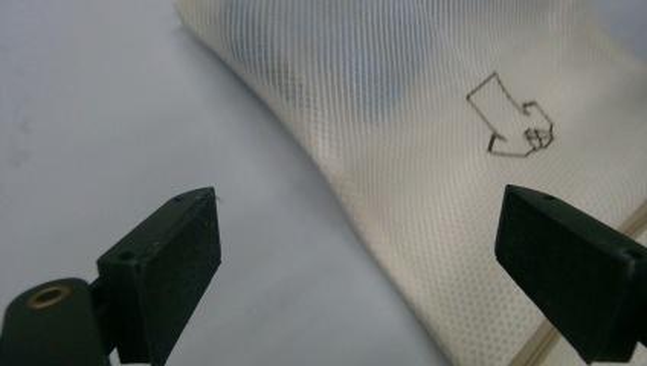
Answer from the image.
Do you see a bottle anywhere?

no

If I'm looking through this camera, how far away is the bag at (428, 153) in mm? Leave out the unit.

201

